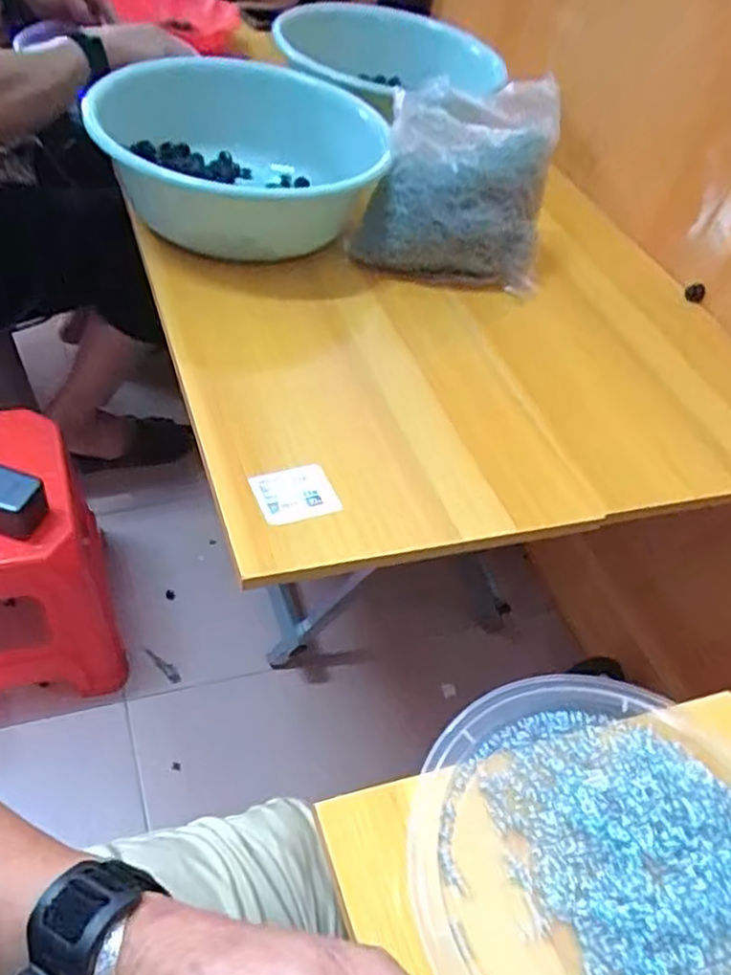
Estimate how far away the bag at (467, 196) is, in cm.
76.7
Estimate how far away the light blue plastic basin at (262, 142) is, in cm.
75.5
